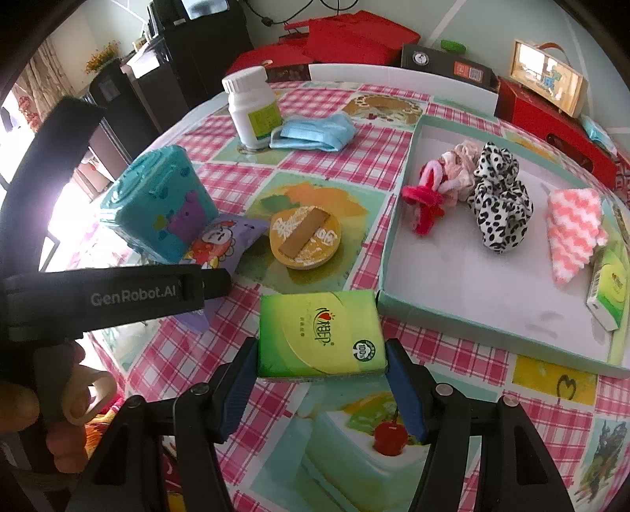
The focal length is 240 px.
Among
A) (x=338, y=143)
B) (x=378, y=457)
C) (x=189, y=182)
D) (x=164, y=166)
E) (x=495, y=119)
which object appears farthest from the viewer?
(x=495, y=119)

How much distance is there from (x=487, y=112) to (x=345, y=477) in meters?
0.559

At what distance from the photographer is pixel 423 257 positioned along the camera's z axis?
6.22 inches

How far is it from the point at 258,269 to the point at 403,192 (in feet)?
0.386

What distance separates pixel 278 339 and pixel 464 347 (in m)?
0.112

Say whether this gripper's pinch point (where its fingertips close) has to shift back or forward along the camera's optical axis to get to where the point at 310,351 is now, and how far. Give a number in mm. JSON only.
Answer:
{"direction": "back", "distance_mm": 18}

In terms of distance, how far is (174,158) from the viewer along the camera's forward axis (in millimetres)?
139

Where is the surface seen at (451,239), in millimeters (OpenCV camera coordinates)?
(100, -29, 161)

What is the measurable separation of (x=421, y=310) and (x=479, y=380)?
0.065 meters

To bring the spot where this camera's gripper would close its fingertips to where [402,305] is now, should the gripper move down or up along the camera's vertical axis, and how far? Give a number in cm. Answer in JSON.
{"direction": "up", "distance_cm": 2.2}

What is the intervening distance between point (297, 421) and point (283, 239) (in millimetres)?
118

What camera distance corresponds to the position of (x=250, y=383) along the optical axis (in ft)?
0.319

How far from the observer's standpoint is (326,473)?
10.3 cm

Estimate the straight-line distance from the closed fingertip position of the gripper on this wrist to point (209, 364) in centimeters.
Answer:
8.0

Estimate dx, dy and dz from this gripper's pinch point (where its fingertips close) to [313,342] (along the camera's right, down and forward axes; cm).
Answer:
(-0.4, -0.6, -1.6)

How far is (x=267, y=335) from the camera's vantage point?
117 mm

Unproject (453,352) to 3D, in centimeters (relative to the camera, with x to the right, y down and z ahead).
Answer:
(8.3, 4.6, 12.7)

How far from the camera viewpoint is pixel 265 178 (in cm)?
22.9

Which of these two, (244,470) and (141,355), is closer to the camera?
(244,470)

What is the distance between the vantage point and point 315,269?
17.0 cm

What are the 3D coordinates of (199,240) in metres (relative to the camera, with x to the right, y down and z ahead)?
(-0.095, -0.030, 0.175)

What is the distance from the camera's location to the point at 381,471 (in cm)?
9.9

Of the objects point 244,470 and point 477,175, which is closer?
point 244,470

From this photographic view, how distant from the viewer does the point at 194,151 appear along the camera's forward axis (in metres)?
0.295

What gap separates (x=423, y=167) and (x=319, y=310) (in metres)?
0.127

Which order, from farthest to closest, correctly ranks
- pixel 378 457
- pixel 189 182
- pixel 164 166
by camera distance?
pixel 189 182 > pixel 164 166 > pixel 378 457
